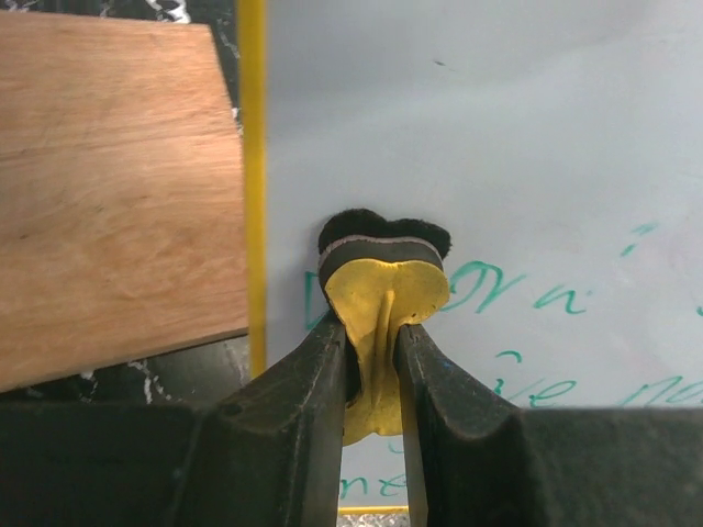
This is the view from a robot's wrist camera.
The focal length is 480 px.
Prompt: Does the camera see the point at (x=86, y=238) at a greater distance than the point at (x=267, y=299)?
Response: Yes.

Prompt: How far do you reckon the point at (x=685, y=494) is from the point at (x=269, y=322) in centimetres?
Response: 12.8 centimetres.

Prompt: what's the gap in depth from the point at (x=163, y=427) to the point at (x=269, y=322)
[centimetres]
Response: 11.4 centimetres.

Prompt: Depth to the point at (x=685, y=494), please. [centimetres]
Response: 2.9 centimetres.

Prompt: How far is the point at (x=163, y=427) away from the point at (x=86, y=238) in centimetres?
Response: 26.0 centimetres.

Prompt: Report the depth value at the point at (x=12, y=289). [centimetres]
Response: 23.8 centimetres.

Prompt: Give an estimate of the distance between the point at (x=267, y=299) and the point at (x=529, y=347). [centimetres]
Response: 9.5 centimetres.

